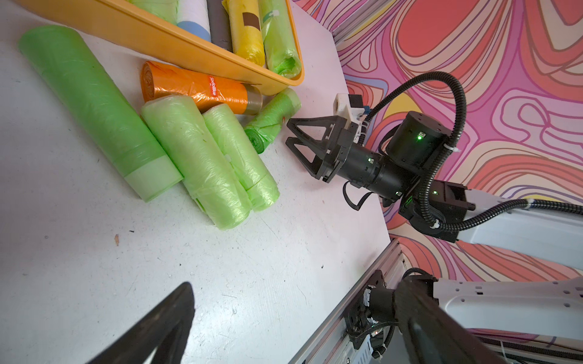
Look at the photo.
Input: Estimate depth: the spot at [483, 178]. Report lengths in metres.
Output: It's about 0.543 m away.
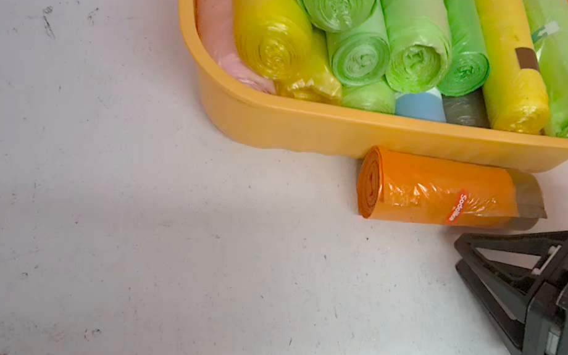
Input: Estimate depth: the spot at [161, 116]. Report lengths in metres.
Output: It's about 0.305 m away.
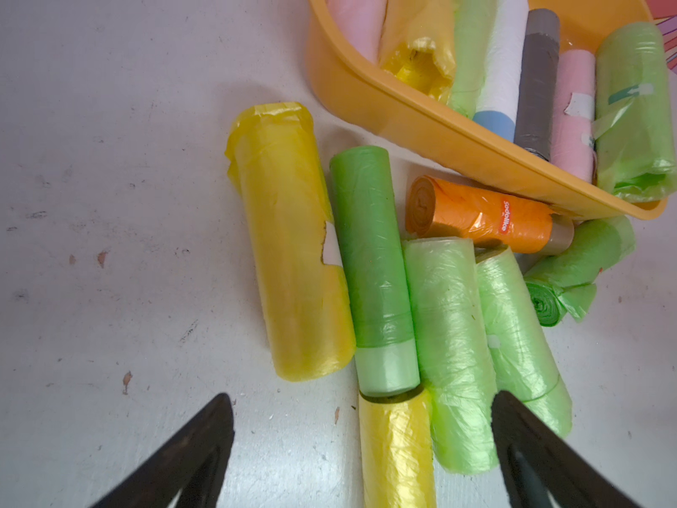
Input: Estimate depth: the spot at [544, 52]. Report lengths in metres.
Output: It's about 0.246 m away.
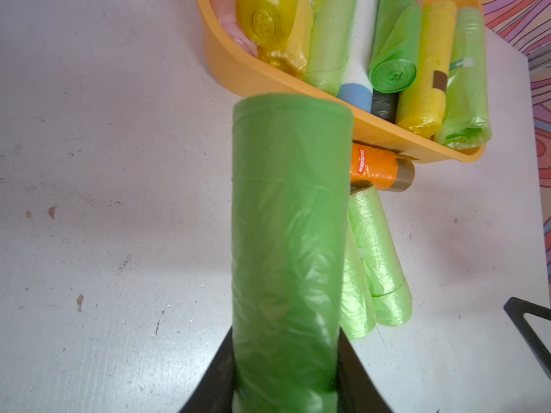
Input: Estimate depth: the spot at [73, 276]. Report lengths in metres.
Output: It's about 0.169 m away.
